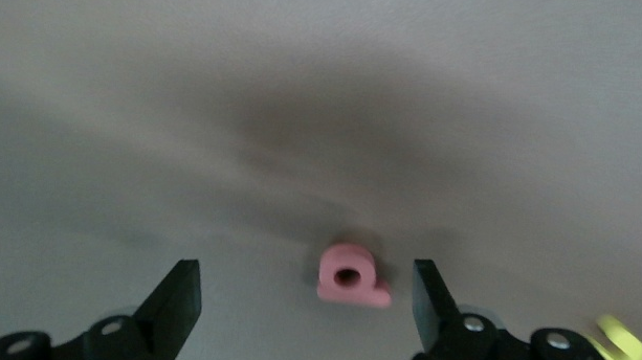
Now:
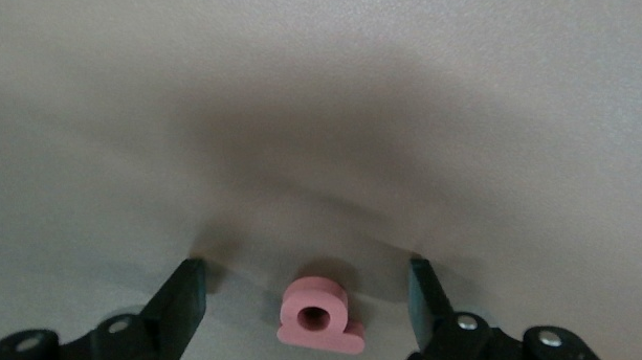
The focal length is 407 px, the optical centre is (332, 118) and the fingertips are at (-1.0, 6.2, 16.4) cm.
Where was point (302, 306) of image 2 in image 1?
[336, 268]
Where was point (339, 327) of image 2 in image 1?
[369, 284]
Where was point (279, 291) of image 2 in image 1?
[316, 255]
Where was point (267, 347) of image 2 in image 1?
[310, 303]
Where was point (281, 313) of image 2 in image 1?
[319, 273]
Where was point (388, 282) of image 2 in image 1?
[408, 246]
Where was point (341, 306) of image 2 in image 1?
[369, 267]
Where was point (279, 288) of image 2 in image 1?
[316, 252]
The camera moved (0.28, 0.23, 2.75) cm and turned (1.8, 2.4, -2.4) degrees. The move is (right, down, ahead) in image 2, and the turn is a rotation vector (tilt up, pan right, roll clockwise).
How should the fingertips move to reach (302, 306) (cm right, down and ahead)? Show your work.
Match in image 1: (336, 268)
Lens distortion: small
With the camera's turn undone = (336, 268) rotated by (-1.8, -2.4, 2.4) degrees = (312, 282)
Parallax in y = 282 - 306 = -24 px
Pixels from centre = 282 - 118 = 164 px
Depth = (focal length * move down - pixels from centre * move ahead) / parallax = (407 * 0.23 - 164 * 2.75) / (-24) = (93.61 - 451) / (-24) = -357.39 / (-24) = 14.9 cm
Right of the camera = (x - centre x) * depth / focal length = (302 - 332) * 14.9 / 407 = -1.1 cm
Down from the camera = (y - centre y) * depth / focal length = (306 - 118) * 14.9 / 407 = 6.9 cm
From the fingertips = (right, down, depth) - fingertips = (-1.1, 6.9, 14.9) - (-1.0, 6.2, 16.4) = (-0.1, 0.7, -1.5) cm
Between the fingers? yes
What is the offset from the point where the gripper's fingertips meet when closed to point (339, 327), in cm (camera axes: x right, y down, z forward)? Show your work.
Match in image 1: (369, 284)
Lens distortion: small
With the camera's turn undone = (369, 284) rotated by (-1.8, -2.4, 2.4) degrees = (345, 300)
Parallax in y = 300 - 327 = -27 px
Pixels from centre = 300 - 118 = 182 px
Depth = (focal length * move down - pixels from centre * move ahead) / parallax = (407 * 0.23 - 182 * 2.75) / (-27) = (93.61 - 500.5) / (-27) = -406.89 / (-27) = 15.1 cm
Right of the camera = (x - centre x) * depth / focal length = (339 - 332) * 15.1 / 407 = 0.3 cm
Down from the camera = (y - centre y) * depth / focal length = (327 - 118) * 15.1 / 407 = 7.8 cm
From the fingertips = (right, down, depth) - fingertips = (0.3, 7.8, 15.1) - (-1.0, 6.2, 16.4) = (1.3, 1.6, -1.3) cm
Between the fingers? maybe
